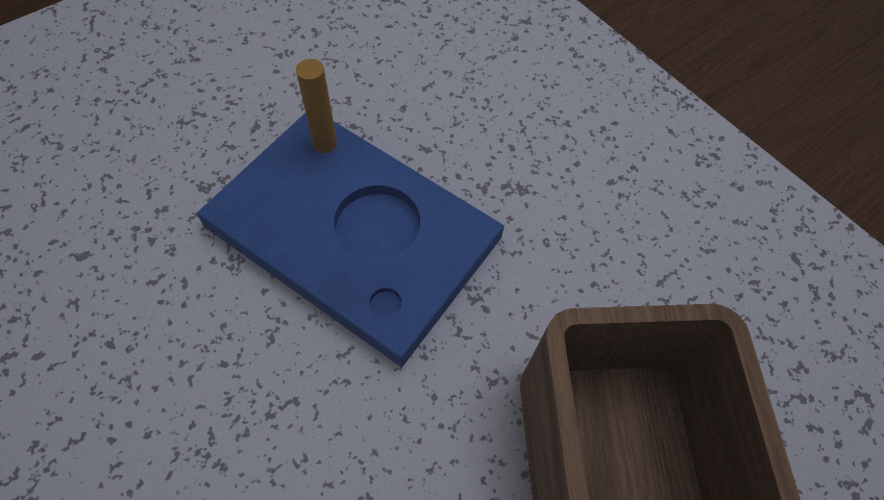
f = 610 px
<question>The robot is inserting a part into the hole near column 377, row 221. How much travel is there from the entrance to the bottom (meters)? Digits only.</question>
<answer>0.007</answer>
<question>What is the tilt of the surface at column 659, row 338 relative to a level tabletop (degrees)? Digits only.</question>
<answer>90</answer>
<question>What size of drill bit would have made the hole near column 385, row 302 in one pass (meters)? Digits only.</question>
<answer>0.013</answer>
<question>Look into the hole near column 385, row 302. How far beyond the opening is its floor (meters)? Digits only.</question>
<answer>0.004</answer>
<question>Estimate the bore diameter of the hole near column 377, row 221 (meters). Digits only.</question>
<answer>0.038</answer>
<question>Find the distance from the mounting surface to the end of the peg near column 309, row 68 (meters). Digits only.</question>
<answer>0.048</answer>
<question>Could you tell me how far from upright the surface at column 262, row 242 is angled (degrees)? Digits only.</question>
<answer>90</answer>
